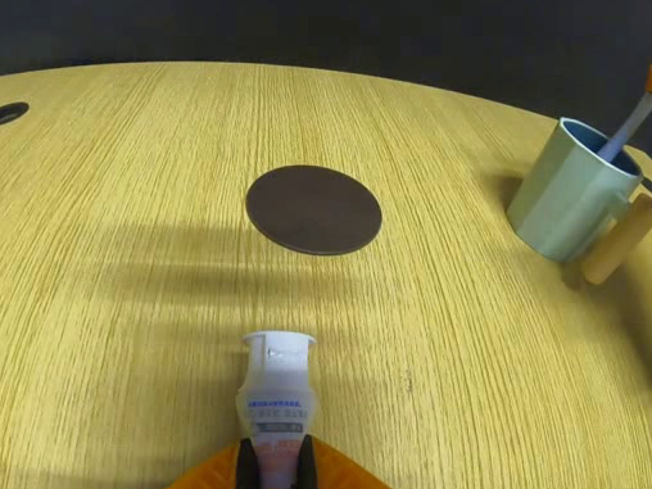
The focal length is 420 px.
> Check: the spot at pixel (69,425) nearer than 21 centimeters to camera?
yes
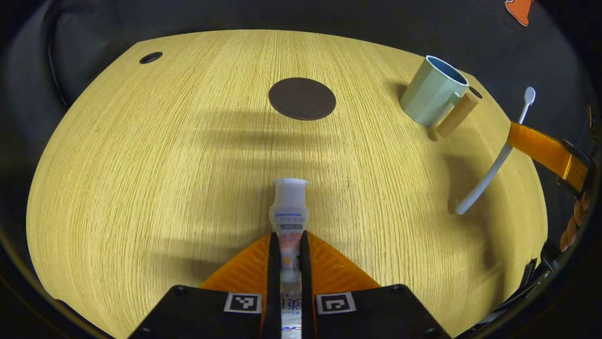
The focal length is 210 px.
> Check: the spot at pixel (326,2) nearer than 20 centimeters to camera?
no
